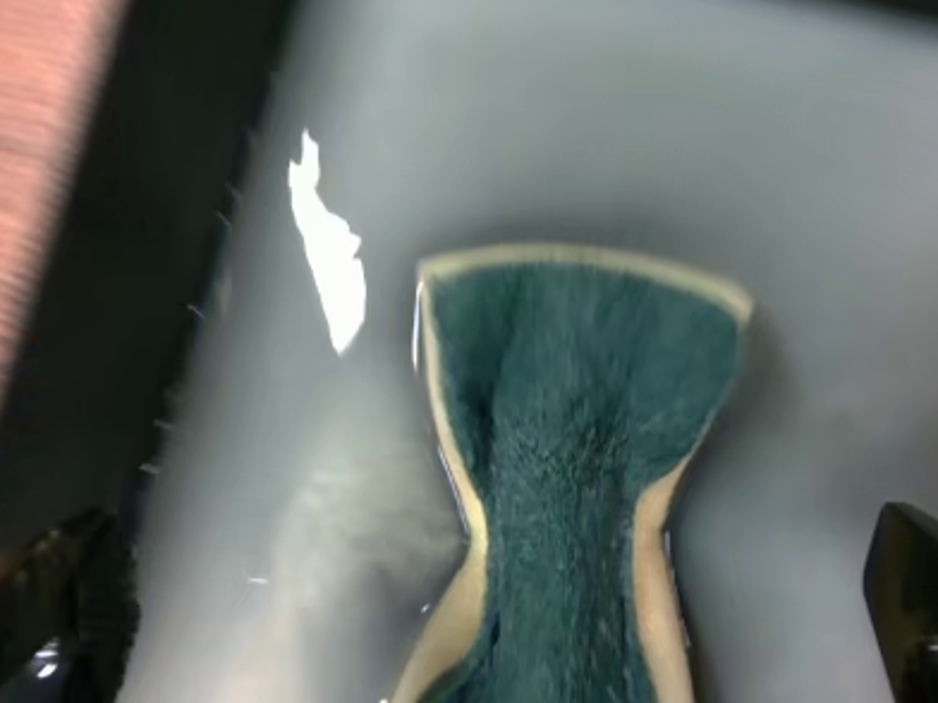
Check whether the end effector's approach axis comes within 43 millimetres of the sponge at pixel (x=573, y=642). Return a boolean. true
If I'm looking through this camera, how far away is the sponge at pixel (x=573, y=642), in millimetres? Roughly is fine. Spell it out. one hundred eleven millimetres
